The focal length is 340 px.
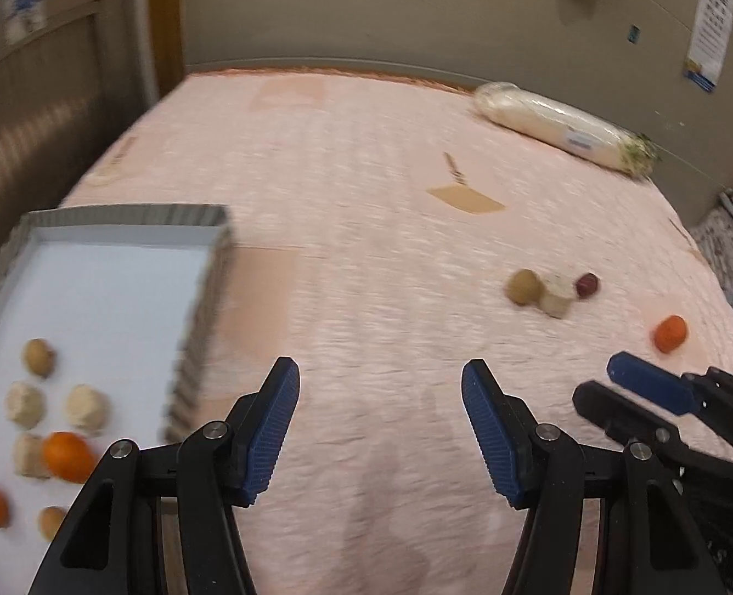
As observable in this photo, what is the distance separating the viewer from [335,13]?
19.51 inches

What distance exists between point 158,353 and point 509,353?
0.218m

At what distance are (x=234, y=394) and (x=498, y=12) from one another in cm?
78.1

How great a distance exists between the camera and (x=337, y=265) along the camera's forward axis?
0.752ft

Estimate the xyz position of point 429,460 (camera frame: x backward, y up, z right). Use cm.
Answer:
(-15.9, -8.5, 3.2)

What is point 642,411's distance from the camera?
95mm

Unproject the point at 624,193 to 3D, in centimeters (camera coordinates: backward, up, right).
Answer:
(-36.8, 14.9, 37.3)

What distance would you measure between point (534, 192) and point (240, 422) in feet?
1.171

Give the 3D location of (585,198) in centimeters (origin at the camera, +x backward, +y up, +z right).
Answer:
(-33.7, 11.9, 26.7)

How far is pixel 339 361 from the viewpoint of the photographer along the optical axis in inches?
7.40

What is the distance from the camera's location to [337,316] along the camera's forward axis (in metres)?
0.205

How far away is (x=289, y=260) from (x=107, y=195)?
222 millimetres

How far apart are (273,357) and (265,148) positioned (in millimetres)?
229

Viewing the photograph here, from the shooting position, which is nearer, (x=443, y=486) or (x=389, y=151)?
(x=443, y=486)

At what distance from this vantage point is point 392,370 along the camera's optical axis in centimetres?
18.8

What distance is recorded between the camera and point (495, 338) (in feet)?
0.684

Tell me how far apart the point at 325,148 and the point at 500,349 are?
253 mm

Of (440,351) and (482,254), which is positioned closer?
(440,351)

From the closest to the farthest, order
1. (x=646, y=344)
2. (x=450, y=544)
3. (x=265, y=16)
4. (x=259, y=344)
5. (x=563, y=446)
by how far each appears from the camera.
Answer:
(x=563, y=446) → (x=450, y=544) → (x=259, y=344) → (x=646, y=344) → (x=265, y=16)

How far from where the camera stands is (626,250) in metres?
0.288

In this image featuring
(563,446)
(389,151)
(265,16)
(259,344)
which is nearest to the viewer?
(563,446)

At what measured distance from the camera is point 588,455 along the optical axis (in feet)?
0.219

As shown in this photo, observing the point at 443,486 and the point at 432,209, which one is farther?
the point at 432,209
